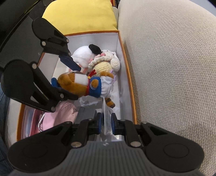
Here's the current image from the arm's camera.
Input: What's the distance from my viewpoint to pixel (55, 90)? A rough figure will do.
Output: The estimated depth of pixel (55, 90) from the camera is 13 centimeters.
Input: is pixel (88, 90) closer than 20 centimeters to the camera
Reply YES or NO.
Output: YES
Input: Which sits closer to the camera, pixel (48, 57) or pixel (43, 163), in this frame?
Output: Of pixel (48, 57) and pixel (43, 163), the camera is closer to pixel (43, 163).
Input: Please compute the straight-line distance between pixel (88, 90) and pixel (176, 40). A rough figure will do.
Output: Pixel (88, 90) and pixel (176, 40) are 16 centimeters apart.
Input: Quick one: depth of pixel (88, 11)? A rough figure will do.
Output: Pixel (88, 11) is at a depth of 37 centimeters.
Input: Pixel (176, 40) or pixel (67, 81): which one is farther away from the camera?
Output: As for pixel (176, 40) and pixel (67, 81), the farther away is pixel (67, 81).
